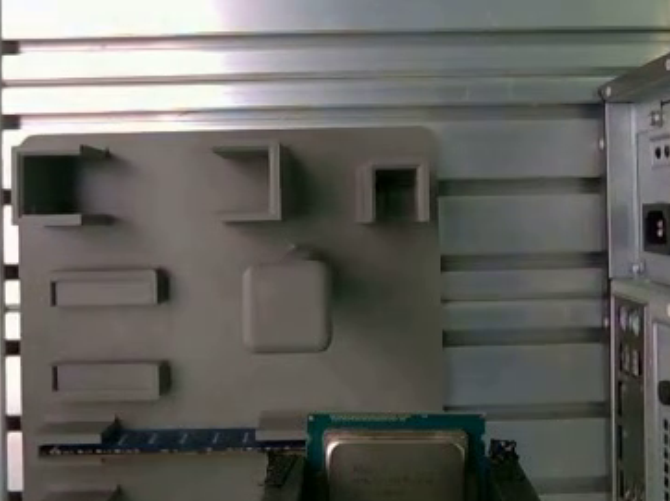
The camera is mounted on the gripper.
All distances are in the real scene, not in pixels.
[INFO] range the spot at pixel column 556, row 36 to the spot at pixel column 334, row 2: 12.0 cm
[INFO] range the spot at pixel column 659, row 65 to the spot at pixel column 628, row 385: 15.6 cm
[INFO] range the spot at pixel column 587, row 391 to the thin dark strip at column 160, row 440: 22.3 cm
